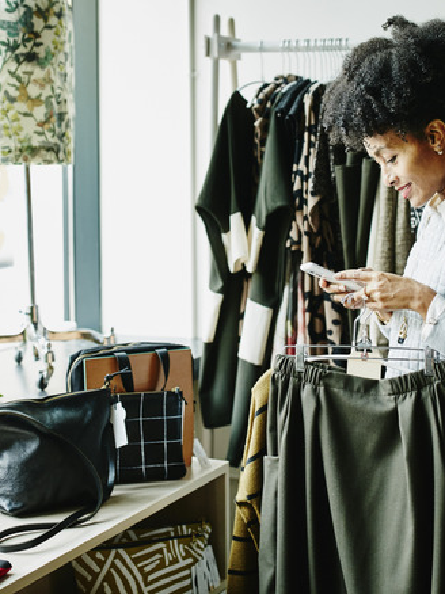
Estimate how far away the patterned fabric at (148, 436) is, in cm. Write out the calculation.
Endpoints: (152, 390), (152, 482)
Actual span ≈ 18.9 cm
Apparent span = 482 − 390 = 92 px
Focal length ≈ 880 px
Depth = focal length × actual span ÷ apparent span = 880 × 18.9 ÷ 92 = 180.8 cm
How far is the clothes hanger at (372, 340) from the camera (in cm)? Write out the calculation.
Endpoints: (280, 353), (444, 361)
Actual span ≈ 29.6 cm
Apparent span = √((444 − 280)² + (361 − 353)²) = 164 px
Depth = focal length × actual span ÷ apparent span = 880 × 29.6 ÷ 164 = 158.8 cm
